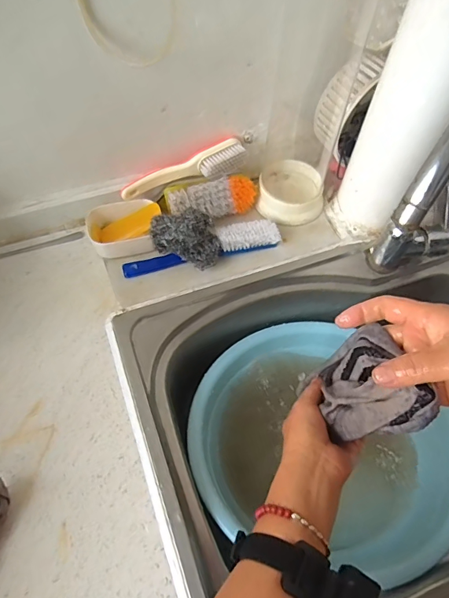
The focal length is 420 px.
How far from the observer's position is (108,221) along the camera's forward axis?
627 mm

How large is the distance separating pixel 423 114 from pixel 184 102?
0.996 feet

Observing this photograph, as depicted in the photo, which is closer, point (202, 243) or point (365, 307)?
point (365, 307)

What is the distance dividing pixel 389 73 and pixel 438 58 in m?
0.056

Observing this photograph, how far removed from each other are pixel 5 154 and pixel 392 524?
2.280 feet

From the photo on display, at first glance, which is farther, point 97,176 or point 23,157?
point 97,176

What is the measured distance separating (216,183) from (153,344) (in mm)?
255

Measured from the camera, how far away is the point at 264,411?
63.1cm

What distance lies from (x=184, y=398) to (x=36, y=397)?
0.603 ft

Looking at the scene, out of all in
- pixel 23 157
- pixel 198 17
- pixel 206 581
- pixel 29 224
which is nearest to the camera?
pixel 206 581

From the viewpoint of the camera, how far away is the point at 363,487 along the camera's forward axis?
576 millimetres

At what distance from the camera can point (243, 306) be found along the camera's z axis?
602 mm

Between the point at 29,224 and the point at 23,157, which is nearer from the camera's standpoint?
the point at 23,157

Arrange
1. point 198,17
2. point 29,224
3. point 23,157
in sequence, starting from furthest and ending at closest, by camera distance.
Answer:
point 29,224 > point 23,157 > point 198,17

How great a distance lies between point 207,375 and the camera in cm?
59.8

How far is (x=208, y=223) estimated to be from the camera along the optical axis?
579 mm

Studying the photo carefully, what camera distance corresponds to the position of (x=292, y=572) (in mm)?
298

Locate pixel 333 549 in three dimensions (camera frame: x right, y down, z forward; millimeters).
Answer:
(143, 327, 545)

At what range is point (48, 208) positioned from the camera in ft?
2.011

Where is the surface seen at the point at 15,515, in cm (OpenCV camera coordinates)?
(-21.9, 22.6, 43.7)

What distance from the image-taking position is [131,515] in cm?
44.4

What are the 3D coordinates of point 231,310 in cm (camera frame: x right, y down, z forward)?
(1.0, 1.7, 59.7)

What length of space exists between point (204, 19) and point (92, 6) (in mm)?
126
